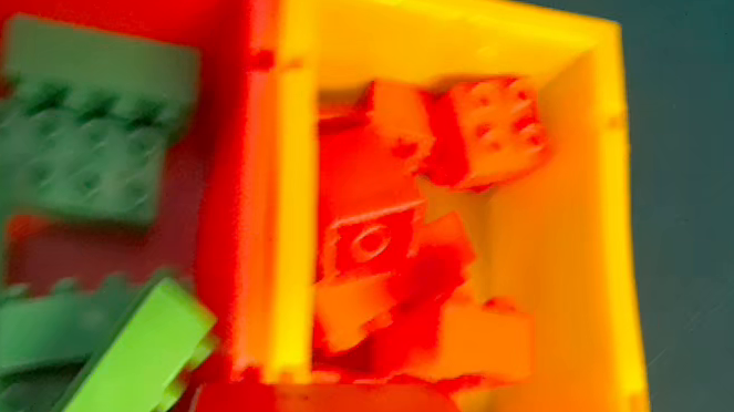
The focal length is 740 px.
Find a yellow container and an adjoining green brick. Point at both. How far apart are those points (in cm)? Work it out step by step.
Yellow container: pixel (369, 23), depth: about 24.6 cm
Adjoining green brick: pixel (66, 65), depth: about 24.7 cm
Difference across the image: about 10.1 cm
Depth difference = 24.7 - 24.6 = 0.1 cm
Straight-line distance = sqrt(difference across the image^2 + depth difference^2) = sqrt(10.1^2 + 0.1^2) = 10.1 cm
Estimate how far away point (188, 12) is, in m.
0.241
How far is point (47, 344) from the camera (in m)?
0.228
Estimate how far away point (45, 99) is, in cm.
25.2
